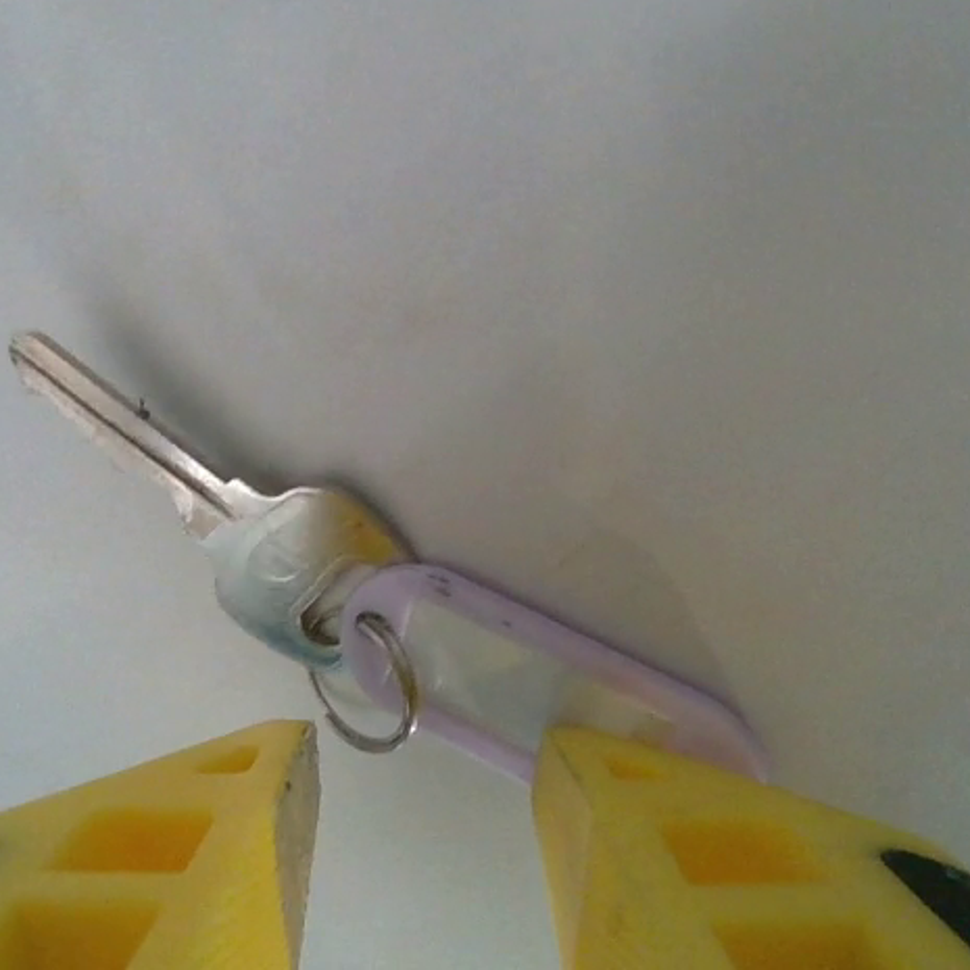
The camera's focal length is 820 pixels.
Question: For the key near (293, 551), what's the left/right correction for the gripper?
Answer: 1.6 centimetres to the left.

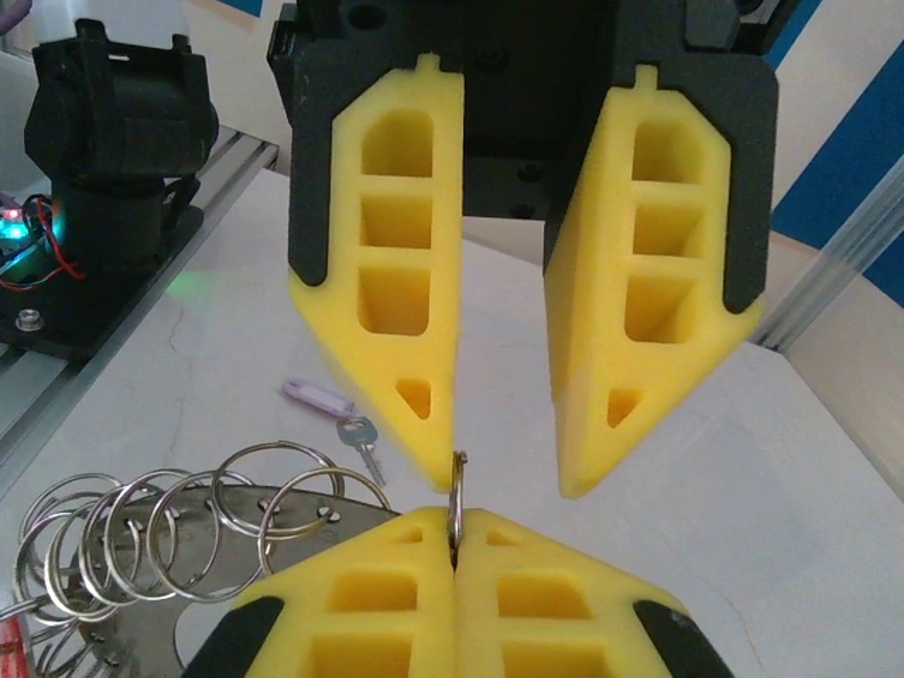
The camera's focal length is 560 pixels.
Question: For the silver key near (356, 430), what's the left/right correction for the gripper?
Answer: 6.2 centimetres to the left.

